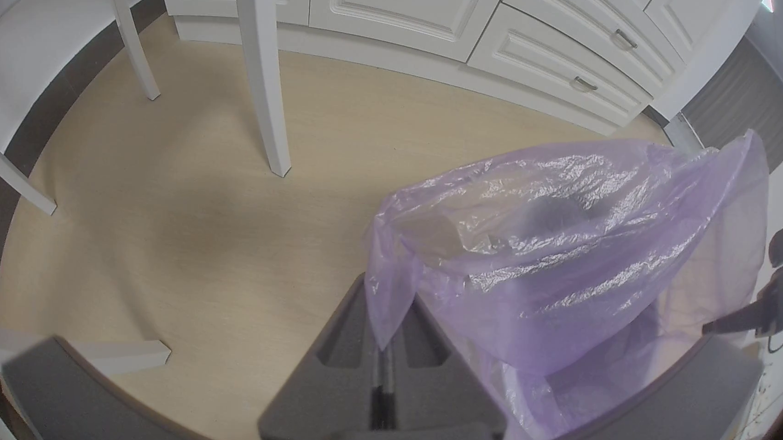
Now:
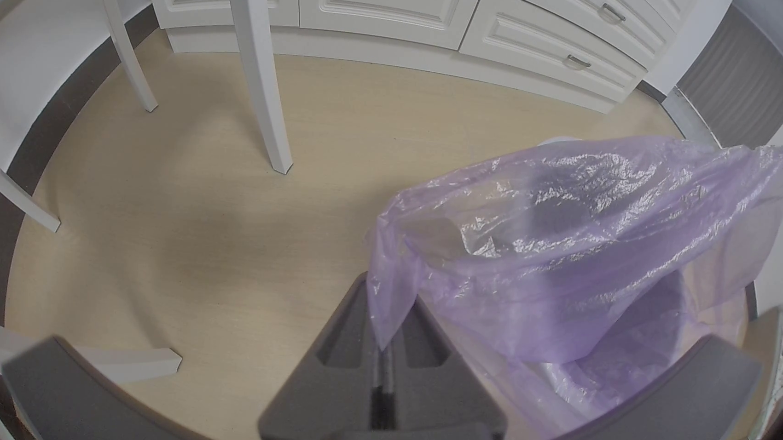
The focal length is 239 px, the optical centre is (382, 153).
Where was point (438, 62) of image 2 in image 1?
[445, 72]
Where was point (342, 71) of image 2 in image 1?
[347, 74]
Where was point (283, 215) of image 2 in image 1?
[278, 219]
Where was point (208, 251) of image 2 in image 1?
[202, 249]
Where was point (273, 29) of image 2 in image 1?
[280, 25]
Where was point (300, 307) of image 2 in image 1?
[288, 311]
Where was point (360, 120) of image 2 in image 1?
[362, 127]
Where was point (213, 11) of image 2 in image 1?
[222, 2]
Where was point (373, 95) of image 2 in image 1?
[376, 102]
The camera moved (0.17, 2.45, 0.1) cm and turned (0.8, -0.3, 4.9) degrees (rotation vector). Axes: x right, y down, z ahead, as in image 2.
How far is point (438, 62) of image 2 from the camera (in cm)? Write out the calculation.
In image 1: (445, 72)
Lens distortion: small
Without the rotation = (445, 72) rotated by (-0.8, 0.3, -4.9) degrees = (439, 70)
Shift in y = 70 − 62 = 8 px, too small to triangulate
Depth ≈ 61.6 cm
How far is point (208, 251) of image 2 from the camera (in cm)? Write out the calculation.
In image 1: (202, 249)
Lens distortion: too large to triangulate
Depth ≈ 27.6 cm
